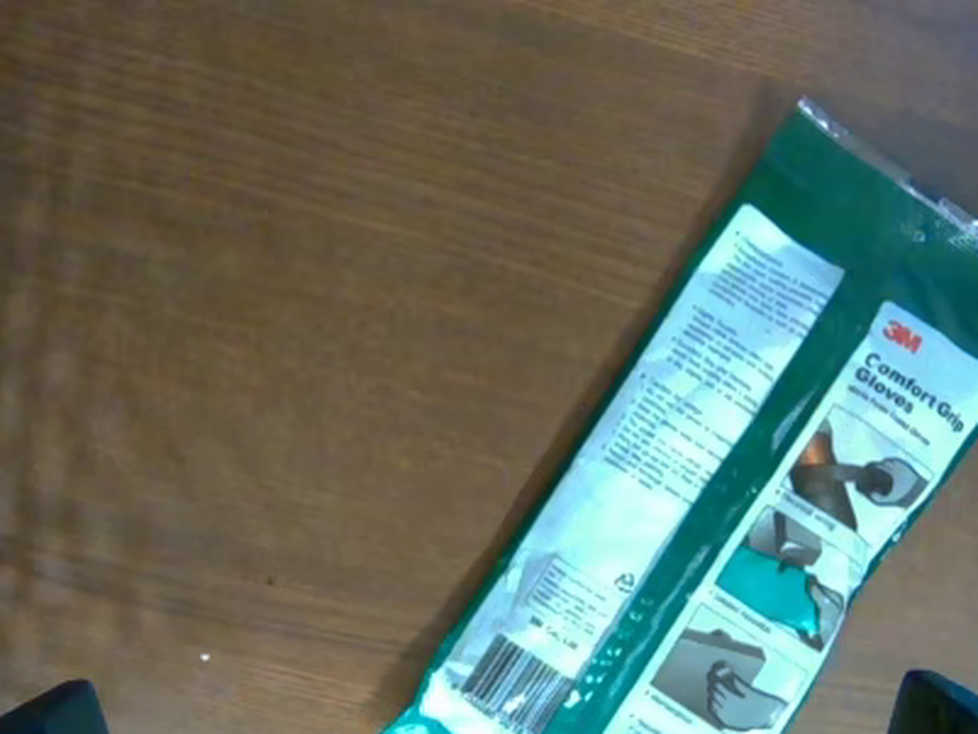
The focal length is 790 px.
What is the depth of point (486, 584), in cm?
32.6
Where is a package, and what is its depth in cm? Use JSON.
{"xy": [847, 340], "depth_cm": 32.0}
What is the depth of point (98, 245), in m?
0.317
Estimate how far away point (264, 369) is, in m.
0.322
